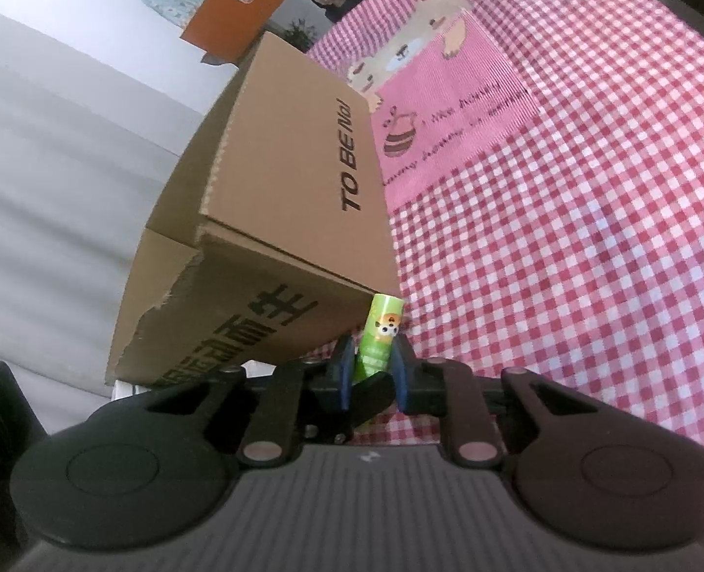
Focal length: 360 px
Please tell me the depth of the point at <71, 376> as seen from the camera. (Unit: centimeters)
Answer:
Around 92.8 centimeters.
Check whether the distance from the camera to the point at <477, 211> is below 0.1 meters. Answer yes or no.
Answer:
No.
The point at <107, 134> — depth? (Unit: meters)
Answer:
Around 1.231 meters.
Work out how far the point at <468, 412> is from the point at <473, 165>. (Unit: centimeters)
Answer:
Around 16.0 centimeters.
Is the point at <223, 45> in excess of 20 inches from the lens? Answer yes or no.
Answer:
Yes.
